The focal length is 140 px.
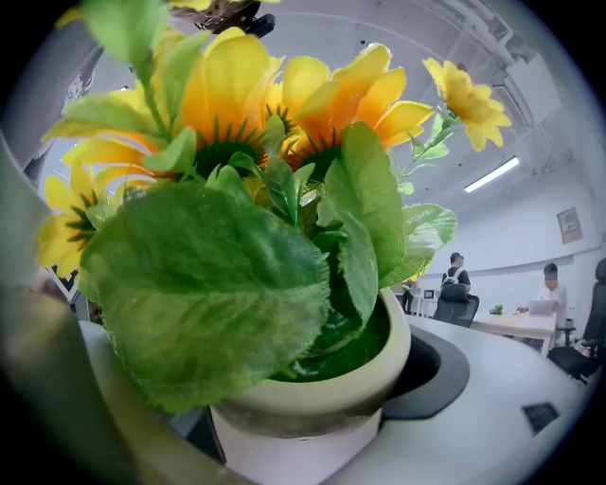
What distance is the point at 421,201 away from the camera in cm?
311.0
